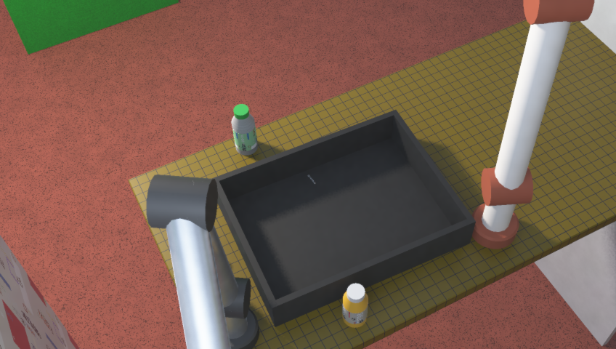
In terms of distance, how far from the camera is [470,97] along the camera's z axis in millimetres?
1596

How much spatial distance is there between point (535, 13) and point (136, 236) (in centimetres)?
182.4

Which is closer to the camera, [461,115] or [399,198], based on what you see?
[399,198]

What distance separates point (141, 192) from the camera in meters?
1.472

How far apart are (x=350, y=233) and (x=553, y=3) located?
23.98 inches

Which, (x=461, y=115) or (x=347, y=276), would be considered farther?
(x=461, y=115)

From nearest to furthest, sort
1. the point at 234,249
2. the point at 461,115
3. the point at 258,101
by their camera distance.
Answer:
the point at 234,249 < the point at 461,115 < the point at 258,101

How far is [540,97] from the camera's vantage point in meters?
1.079

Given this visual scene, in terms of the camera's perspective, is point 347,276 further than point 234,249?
No

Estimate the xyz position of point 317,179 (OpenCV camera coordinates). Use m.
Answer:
(0.020, 0.010, 1.473)

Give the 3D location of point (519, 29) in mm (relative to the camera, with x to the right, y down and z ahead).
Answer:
(499, -341, 1718)

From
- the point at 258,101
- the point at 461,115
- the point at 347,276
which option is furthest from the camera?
the point at 258,101

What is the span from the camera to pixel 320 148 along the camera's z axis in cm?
145.2

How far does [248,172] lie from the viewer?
4.622 feet

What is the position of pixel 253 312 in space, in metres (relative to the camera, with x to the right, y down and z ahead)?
(-0.096, 0.240, 1.272)

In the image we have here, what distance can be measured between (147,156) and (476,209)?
161.1 cm

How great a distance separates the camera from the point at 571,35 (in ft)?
5.580

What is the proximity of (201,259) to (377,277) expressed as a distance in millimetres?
546

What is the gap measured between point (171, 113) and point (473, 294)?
1.323 m

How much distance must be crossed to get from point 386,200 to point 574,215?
1.182ft

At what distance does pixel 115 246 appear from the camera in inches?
97.39

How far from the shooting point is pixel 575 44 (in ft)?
5.518

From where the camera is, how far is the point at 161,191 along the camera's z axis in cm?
83.8
